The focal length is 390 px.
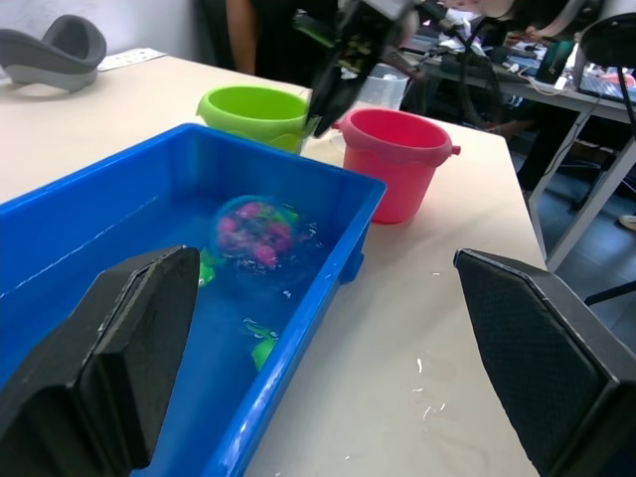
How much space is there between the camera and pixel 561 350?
62 mm

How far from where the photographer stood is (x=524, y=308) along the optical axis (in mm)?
72

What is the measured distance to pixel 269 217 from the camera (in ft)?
1.11

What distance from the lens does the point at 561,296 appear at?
0.07m

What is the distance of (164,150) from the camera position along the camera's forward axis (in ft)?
1.07

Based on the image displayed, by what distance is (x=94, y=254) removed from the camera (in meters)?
0.28

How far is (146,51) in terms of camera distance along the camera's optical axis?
84.7 cm

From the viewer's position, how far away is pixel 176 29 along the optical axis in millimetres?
933

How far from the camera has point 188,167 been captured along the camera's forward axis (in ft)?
1.18

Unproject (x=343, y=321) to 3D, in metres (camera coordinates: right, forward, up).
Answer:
(0.021, 0.299, -0.065)

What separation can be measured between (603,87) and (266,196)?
1.30 m

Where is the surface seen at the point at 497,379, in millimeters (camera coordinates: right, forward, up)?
(37, 79, -29)

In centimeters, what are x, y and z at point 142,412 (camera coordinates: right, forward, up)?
(-2.8, 6.4, -2.9)

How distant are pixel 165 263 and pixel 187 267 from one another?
0.041 ft

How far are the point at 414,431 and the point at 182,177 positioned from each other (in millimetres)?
280

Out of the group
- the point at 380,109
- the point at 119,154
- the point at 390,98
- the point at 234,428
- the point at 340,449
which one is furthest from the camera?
the point at 390,98

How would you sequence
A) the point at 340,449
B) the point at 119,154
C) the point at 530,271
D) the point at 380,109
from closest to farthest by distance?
the point at 530,271 < the point at 340,449 < the point at 119,154 < the point at 380,109

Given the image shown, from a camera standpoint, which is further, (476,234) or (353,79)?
(476,234)

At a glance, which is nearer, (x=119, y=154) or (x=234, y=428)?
(x=234, y=428)

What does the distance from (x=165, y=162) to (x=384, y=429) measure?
26.6 centimetres

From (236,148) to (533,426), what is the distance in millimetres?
331

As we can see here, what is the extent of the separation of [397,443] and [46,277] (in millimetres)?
248

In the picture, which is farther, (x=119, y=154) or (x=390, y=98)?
(x=390, y=98)
